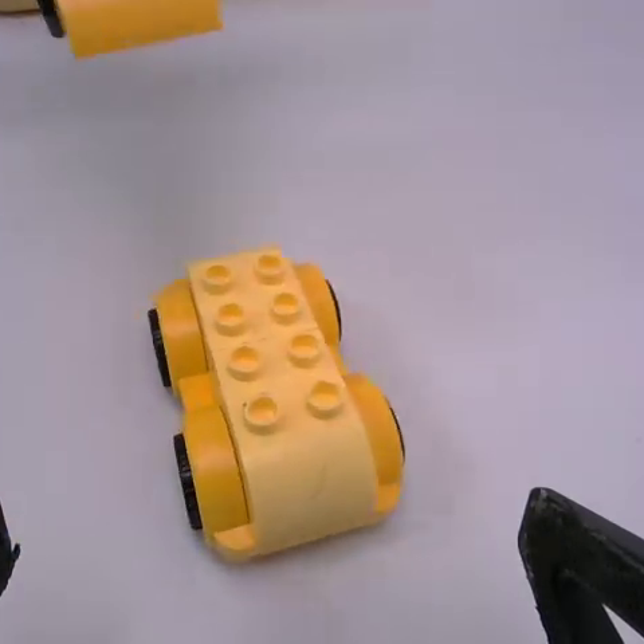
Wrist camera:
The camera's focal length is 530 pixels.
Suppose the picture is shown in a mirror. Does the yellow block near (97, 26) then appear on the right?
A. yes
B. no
A
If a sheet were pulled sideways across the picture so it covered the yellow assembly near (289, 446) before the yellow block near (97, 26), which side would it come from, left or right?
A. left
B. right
B
